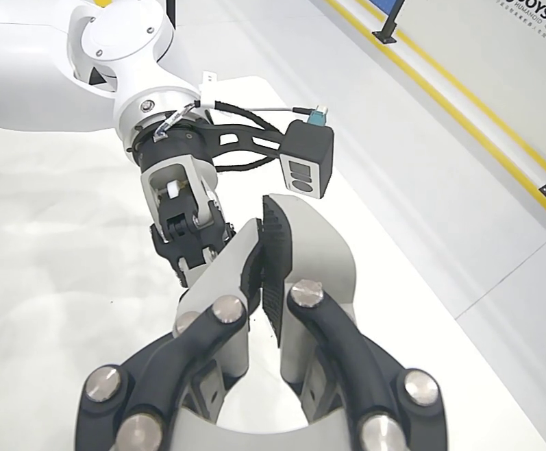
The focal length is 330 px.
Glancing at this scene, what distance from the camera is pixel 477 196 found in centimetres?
145.5

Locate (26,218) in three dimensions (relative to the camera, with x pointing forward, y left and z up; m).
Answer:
(0.440, 0.333, 0.006)

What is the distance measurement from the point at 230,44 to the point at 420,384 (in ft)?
5.827

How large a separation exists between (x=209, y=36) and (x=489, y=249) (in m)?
1.591

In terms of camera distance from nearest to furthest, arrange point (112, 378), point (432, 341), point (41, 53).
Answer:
point (112, 378)
point (41, 53)
point (432, 341)

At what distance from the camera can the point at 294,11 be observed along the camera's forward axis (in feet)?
6.116

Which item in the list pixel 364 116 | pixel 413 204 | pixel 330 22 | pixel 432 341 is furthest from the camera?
pixel 330 22

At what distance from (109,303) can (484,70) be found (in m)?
1.908

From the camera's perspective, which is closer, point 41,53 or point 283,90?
point 41,53

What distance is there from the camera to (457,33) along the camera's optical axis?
157.5 cm

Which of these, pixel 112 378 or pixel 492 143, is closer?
pixel 112 378

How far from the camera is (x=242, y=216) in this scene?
1.707 feet

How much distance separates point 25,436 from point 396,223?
1207 millimetres

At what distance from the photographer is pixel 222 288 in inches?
3.86

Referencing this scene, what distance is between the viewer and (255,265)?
0.367 feet

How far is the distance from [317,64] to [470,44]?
77.7 cm

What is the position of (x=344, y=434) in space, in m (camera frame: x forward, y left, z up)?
(0.064, -0.013, -0.039)

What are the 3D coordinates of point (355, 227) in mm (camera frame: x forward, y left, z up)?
(555, -132, -9)

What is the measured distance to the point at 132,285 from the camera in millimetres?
437

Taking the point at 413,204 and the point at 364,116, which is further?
the point at 364,116

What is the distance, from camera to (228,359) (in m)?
0.086

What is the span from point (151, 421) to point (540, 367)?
1510 millimetres

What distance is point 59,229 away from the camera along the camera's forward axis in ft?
1.463
